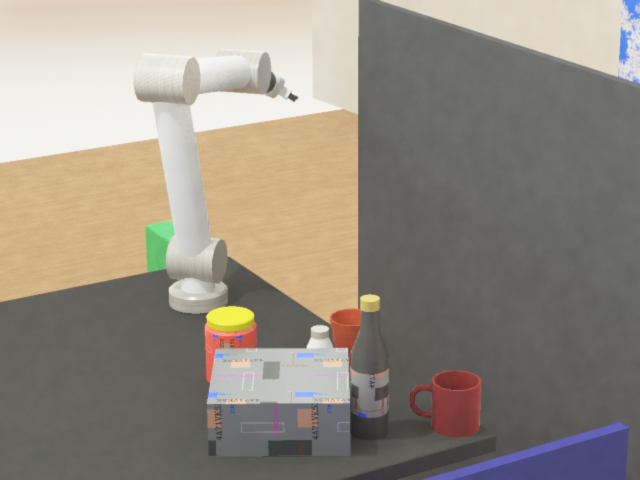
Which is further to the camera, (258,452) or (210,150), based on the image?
(210,150)

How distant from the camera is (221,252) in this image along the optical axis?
302.4cm

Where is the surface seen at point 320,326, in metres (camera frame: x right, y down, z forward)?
(0.001, 0.146, 2.680)

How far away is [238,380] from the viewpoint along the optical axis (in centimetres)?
251.8

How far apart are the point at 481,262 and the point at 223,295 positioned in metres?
0.501

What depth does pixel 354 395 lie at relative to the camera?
2.506 m

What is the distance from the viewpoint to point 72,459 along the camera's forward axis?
2.466 meters

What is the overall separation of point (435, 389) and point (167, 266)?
70.3cm

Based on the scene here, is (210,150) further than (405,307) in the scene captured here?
Yes

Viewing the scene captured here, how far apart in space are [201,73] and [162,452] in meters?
0.745

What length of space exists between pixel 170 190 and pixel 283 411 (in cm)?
62.9

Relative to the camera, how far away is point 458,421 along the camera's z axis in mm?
2518

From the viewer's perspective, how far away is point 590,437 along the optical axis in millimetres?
2220

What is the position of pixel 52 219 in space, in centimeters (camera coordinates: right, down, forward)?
(-106.5, -8.2, 632.3)

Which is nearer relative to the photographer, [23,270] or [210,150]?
[23,270]

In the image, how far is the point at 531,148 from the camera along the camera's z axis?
2.859 metres

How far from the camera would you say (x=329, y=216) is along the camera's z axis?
20.778 ft
